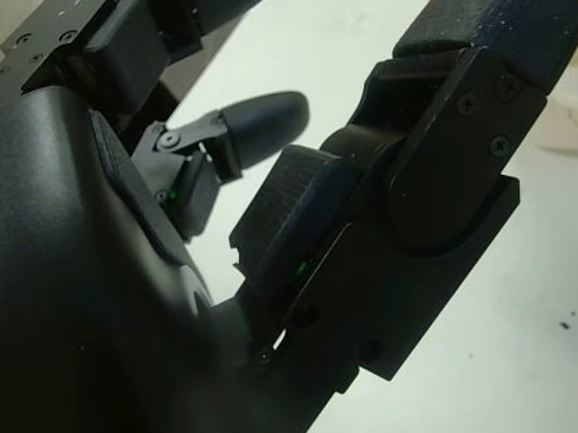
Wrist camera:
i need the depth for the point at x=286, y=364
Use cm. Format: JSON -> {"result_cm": 7.2}
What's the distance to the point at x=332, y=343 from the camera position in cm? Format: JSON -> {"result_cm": 7.3}
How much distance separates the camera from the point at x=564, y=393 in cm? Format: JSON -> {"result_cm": 18.6}
